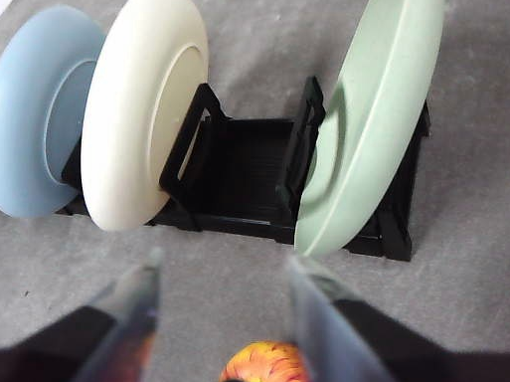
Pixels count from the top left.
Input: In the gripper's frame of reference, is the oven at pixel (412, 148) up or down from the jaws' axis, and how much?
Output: oven not visible
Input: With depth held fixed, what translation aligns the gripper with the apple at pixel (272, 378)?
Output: right 2.6 centimetres / down 12.1 centimetres
